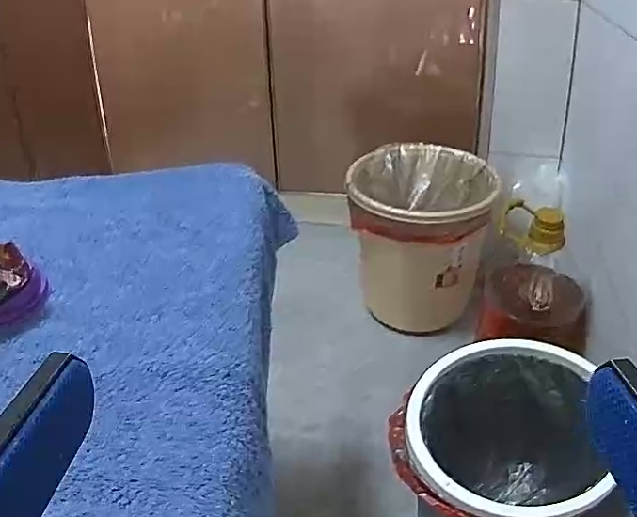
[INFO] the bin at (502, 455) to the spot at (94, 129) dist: 110.7 cm
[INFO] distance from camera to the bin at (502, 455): 68.7 cm
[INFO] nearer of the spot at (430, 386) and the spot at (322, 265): The spot at (430, 386)
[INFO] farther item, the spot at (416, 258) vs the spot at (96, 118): The spot at (96, 118)
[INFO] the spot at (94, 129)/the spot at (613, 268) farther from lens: The spot at (94, 129)
